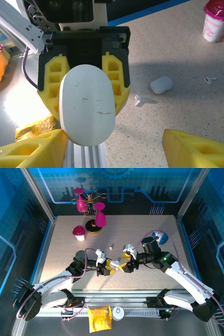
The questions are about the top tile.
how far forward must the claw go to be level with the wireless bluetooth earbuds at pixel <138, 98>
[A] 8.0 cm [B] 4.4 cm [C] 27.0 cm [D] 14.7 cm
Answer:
C
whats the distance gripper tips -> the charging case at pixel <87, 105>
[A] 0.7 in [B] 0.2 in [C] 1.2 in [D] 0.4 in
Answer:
C
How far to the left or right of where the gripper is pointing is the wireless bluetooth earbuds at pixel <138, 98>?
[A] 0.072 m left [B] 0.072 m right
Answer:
B
